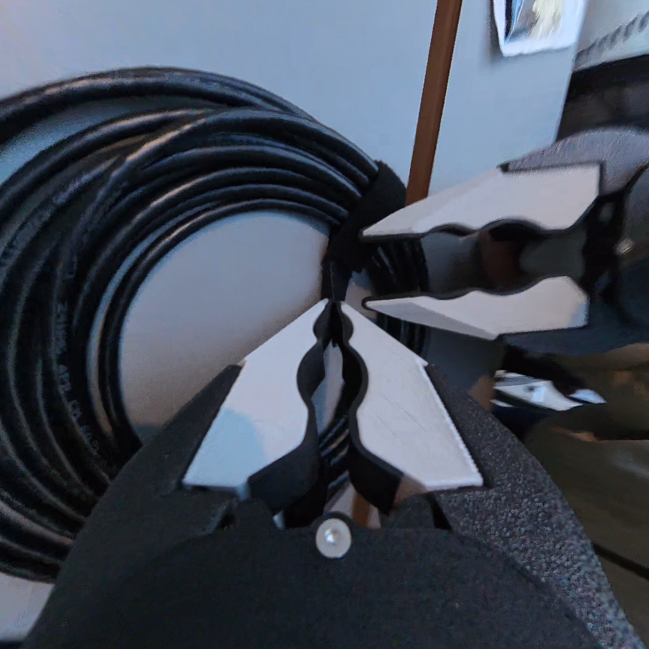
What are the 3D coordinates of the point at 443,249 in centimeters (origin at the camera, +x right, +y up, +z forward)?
(8.4, 5.2, 21.8)

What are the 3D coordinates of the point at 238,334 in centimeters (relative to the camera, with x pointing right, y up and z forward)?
(-3.8, -0.5, 14.5)

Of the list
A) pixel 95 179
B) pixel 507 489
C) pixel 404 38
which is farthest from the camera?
pixel 404 38

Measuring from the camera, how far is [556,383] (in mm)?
467

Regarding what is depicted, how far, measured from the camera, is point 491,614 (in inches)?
1.63

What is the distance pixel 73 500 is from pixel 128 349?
2.20 inches

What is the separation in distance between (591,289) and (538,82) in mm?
205

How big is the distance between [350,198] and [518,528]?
0.440 feet

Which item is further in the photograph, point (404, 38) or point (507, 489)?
point (404, 38)

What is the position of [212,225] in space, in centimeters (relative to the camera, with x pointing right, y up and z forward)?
(-4.4, 4.0, 13.0)

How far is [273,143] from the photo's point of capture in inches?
4.82

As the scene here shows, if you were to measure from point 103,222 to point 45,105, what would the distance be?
0.031 metres

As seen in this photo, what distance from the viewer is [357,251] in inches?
6.29

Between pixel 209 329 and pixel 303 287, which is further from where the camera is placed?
pixel 303 287

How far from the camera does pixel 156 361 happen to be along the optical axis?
0.418 ft

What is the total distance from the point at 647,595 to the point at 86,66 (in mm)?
427

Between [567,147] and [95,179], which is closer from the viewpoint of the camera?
[95,179]

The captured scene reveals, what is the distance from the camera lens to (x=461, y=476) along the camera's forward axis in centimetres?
6.3

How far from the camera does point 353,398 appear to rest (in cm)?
18.1

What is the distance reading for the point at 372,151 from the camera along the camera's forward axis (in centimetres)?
16.7

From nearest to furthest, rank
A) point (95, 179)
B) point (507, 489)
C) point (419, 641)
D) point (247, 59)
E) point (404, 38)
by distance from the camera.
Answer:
point (419, 641) → point (507, 489) → point (95, 179) → point (247, 59) → point (404, 38)

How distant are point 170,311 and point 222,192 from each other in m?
0.050

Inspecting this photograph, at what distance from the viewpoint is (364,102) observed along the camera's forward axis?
15.9 centimetres
